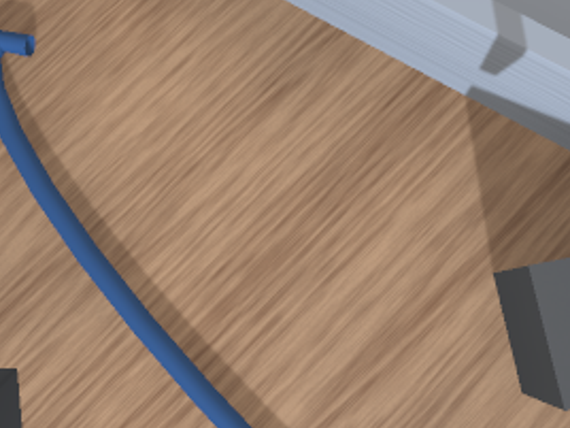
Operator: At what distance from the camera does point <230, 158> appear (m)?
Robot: Somewhere near 0.189 m.
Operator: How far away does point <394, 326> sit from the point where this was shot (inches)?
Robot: About 7.1 in.
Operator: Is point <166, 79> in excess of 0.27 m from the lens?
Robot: No.
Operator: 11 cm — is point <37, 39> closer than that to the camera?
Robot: No.
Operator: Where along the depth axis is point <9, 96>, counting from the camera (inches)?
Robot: Roughly 7.7 in from the viewpoint.
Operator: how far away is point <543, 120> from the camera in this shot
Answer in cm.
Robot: 17.6 cm or so.
